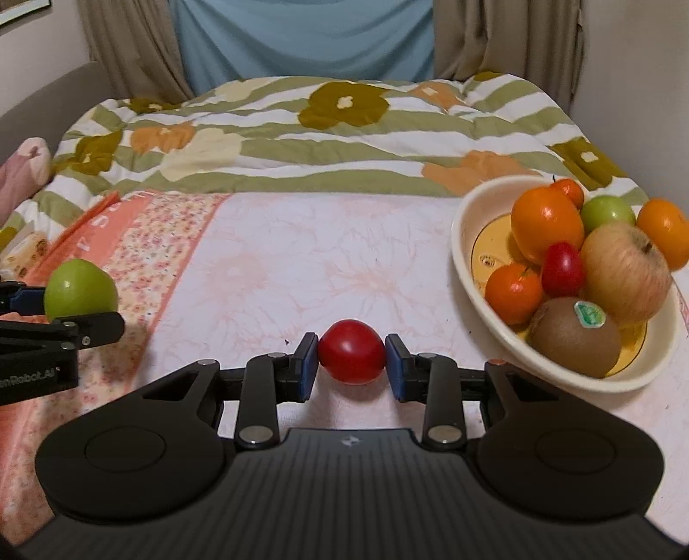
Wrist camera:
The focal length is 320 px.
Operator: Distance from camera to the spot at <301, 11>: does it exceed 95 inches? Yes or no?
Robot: No.
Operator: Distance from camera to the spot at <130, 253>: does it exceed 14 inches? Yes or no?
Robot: No.
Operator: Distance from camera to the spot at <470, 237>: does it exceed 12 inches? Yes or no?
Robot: No.
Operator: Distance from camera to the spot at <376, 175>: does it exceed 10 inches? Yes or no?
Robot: Yes.
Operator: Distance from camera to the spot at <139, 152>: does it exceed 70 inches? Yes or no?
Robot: No.
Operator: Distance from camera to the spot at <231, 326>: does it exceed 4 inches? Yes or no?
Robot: Yes.
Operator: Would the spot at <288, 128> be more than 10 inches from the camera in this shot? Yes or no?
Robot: Yes.
